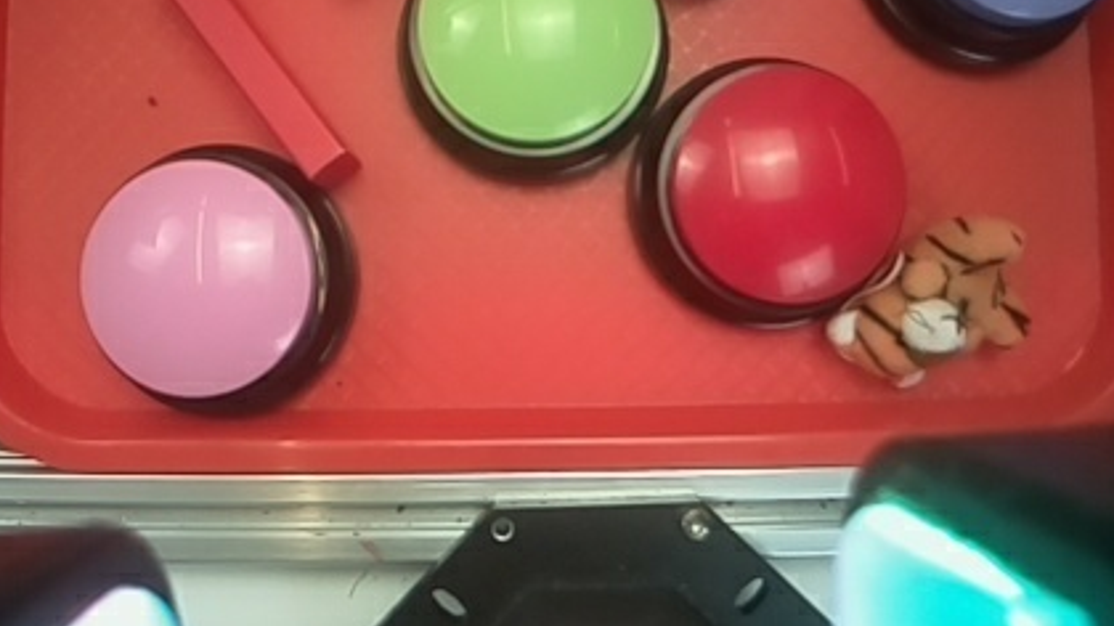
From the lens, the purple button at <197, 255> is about 259 millimeters away.
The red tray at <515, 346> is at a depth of 293 millimeters.
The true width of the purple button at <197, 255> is 71 millimeters.
